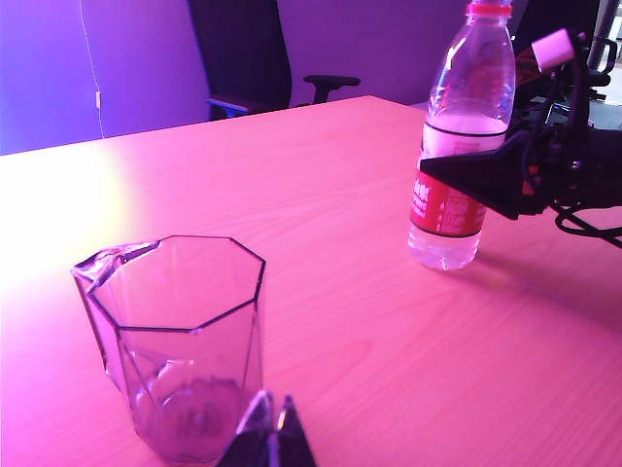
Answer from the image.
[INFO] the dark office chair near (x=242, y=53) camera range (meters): 1.66
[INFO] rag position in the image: No rag in view.
